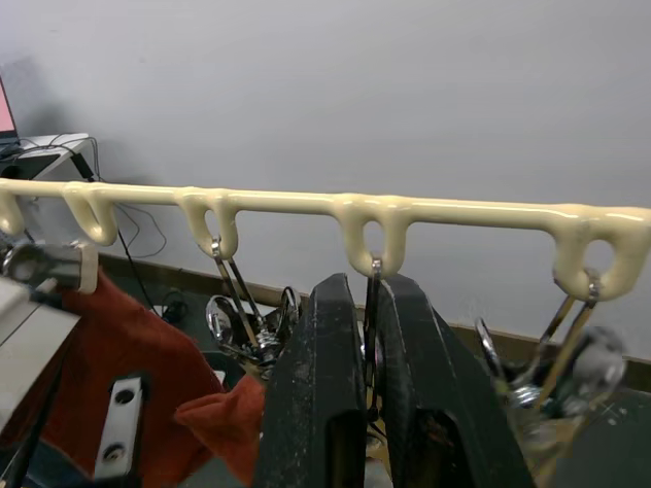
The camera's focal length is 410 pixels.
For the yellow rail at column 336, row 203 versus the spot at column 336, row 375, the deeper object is the yellow rail at column 336, row 203.
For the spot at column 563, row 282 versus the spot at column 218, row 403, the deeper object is the spot at column 218, row 403.
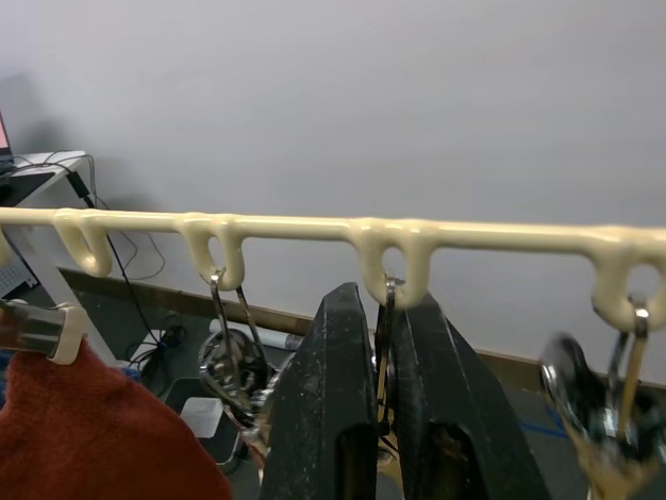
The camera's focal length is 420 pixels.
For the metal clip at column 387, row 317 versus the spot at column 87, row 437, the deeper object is the spot at column 87, row 437.
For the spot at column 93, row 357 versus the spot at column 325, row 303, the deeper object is the spot at column 93, row 357.
